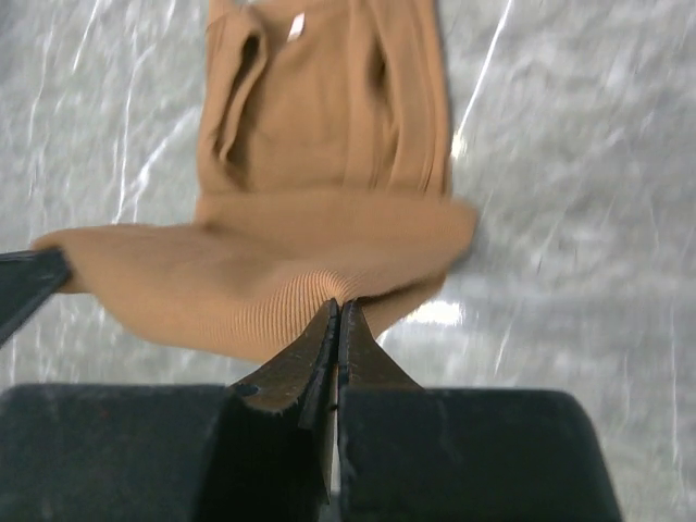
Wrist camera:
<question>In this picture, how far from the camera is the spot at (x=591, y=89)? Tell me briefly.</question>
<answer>The spot at (x=591, y=89) lies at roughly 9.2 in from the camera.</answer>
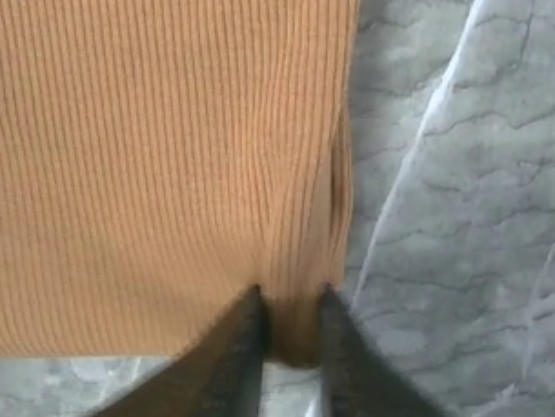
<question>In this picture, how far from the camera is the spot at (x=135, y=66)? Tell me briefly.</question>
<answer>The spot at (x=135, y=66) lies at roughly 5.3 in from the camera.</answer>
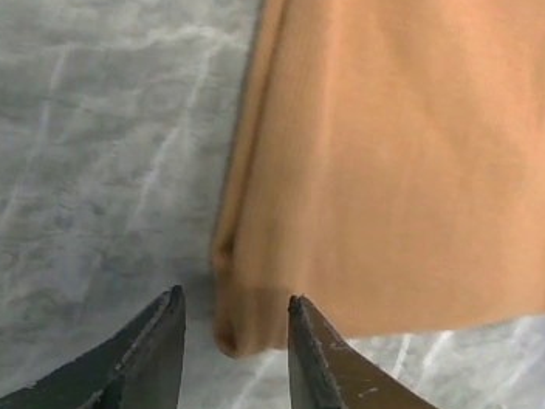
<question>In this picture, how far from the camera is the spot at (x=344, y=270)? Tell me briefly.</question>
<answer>The spot at (x=344, y=270) lies at roughly 7.5 in from the camera.</answer>
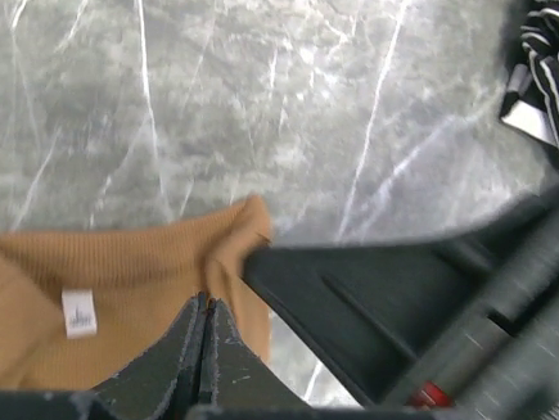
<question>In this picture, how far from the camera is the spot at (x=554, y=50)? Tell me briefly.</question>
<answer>The spot at (x=554, y=50) lies at roughly 13.1 in from the camera.</answer>
